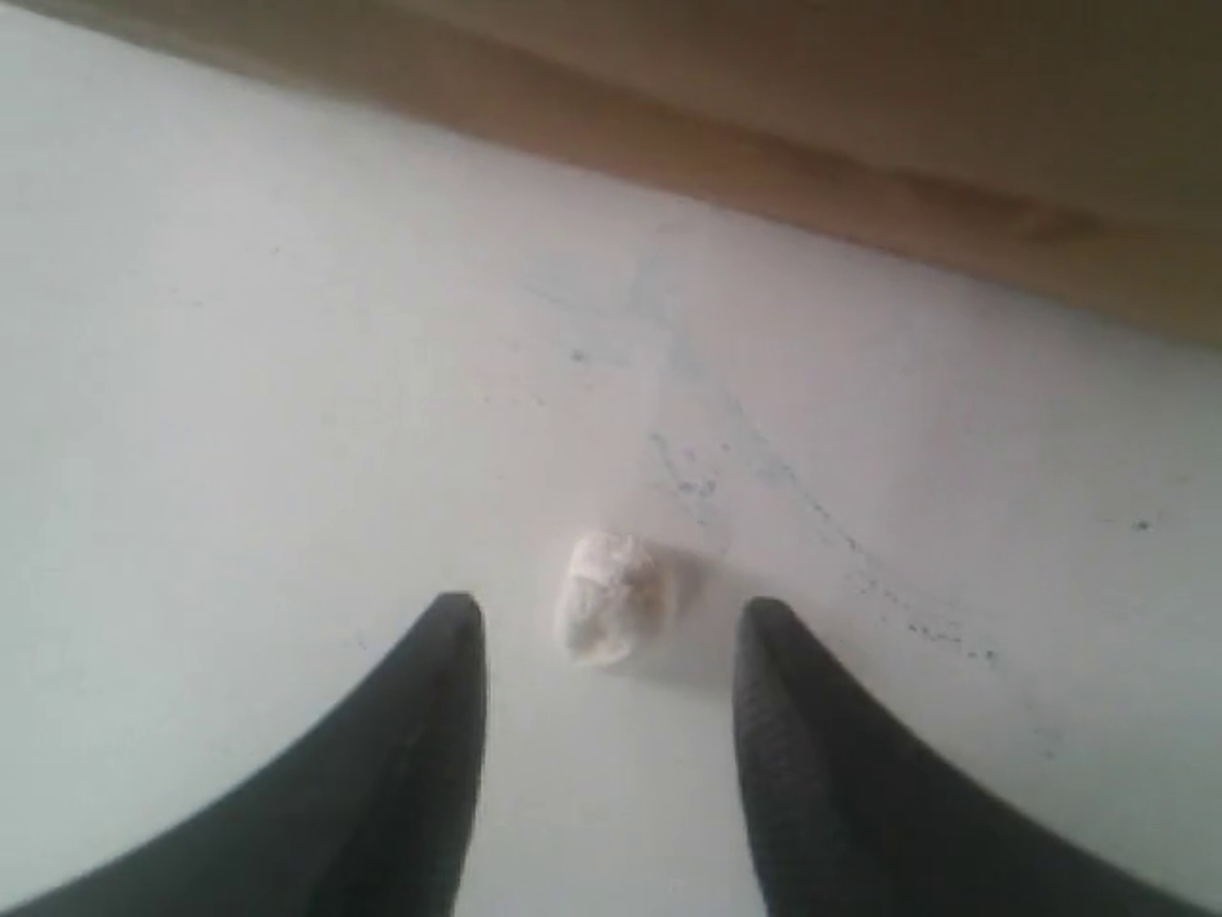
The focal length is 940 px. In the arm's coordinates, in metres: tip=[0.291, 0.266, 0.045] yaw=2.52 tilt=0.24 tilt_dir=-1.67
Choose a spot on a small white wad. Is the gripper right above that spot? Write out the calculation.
Small white wad: pixel (611, 595)
Going straight down, the gripper lands at: (627, 584)
Gap right in the image ≈ -0.002 m
Gap up in the image ≈ -0.002 m
Image right, in the arm's axes = (cos(yaw), sin(yaw)) = (cos(2.52), sin(2.52)) = (-0.813, 0.582)
Image up, in the arm's axes = (-sin(yaw), cos(yaw)) = (-0.582, -0.813)
Move = gap right × image right + gap up × image up = -0.002 × (-0.813, 0.582) + (-0.002) × (-0.582, -0.813) = (0.003, 0.000) m
Target = tip + move = (0.291, 0.266) + (0.003, 0.000) = (0.294, 0.266) m
Distance to move = √(0.003² + 0.000²) = 0.003 m
Lined up (within 0.02 m)? 0.003 < 0.02, so yes
